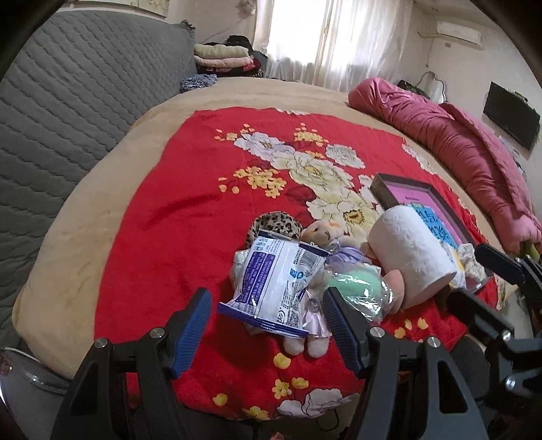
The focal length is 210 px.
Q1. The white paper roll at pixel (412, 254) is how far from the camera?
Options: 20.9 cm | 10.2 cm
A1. 20.9 cm

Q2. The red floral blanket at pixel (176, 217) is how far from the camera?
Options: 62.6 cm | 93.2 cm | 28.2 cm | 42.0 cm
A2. 28.2 cm

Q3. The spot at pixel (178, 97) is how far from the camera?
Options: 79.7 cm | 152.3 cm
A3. 79.7 cm

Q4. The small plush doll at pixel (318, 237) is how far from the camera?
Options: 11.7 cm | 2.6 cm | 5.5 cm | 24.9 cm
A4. 24.9 cm

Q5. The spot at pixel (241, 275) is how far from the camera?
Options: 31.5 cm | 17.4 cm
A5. 17.4 cm

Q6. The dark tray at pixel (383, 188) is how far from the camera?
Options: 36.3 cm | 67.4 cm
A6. 36.3 cm

